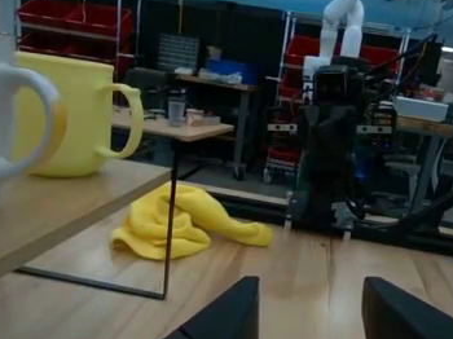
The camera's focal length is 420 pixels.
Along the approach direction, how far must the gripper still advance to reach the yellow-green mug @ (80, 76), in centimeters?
23.2 cm
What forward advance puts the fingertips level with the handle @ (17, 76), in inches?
5.4 in
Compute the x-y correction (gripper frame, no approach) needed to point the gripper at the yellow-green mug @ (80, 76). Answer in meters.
left by 0.160 m; up by 0.055 m
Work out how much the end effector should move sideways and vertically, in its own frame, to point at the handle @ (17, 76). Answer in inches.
left by 5.9 in; up by 2.2 in
